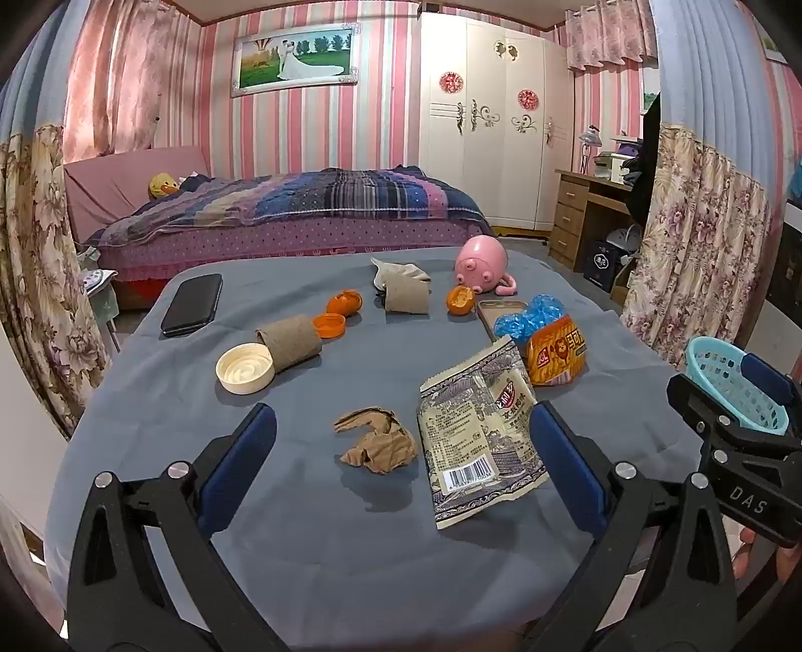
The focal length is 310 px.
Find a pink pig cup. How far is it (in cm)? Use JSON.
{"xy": [481, 264], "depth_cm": 43.0}
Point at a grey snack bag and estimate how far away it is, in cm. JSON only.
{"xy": [476, 442], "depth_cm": 19.5}
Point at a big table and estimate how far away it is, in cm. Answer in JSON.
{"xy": [311, 562], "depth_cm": 13.6}
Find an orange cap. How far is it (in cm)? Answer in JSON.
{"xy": [330, 325], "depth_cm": 36.0}
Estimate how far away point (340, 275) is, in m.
0.454
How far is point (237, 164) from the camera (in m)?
2.659
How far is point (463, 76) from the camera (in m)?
2.038
